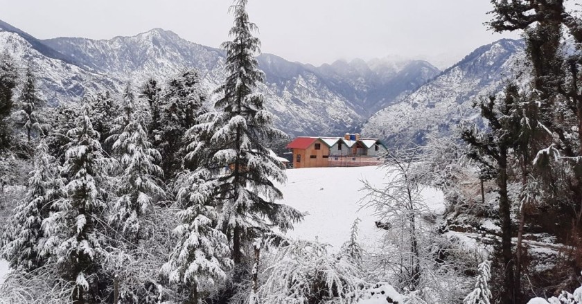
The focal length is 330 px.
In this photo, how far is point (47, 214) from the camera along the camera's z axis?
52.9 feet

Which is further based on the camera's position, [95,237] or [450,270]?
[95,237]

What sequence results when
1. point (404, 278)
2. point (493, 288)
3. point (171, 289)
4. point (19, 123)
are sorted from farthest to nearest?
point (19, 123)
point (171, 289)
point (493, 288)
point (404, 278)

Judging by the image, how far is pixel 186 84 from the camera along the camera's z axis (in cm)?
1880

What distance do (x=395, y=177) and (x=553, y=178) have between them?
4.00m

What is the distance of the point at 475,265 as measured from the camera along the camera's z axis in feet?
40.0

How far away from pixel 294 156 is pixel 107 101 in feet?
137

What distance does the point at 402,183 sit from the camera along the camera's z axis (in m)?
9.12

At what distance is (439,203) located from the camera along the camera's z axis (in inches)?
1047

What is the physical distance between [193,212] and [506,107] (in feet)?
34.3

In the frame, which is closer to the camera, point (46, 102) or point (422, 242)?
point (422, 242)

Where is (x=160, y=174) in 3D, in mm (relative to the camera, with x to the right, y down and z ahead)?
(-6630, 1161, 16703)

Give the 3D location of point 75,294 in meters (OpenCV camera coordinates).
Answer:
(-7.91, 5.23, 12.05)

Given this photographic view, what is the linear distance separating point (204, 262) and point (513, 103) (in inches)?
410

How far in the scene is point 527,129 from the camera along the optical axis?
8.95 meters

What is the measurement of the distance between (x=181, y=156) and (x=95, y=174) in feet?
20.2

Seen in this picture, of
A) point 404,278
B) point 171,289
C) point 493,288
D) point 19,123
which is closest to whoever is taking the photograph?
point 404,278

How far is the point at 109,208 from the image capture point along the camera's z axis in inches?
543

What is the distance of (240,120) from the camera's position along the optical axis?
37.3 ft

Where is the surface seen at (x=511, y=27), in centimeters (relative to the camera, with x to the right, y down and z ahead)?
(786, -444, 1173)

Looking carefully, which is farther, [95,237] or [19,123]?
[19,123]

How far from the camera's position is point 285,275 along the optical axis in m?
6.03

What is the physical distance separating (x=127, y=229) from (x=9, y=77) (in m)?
12.0
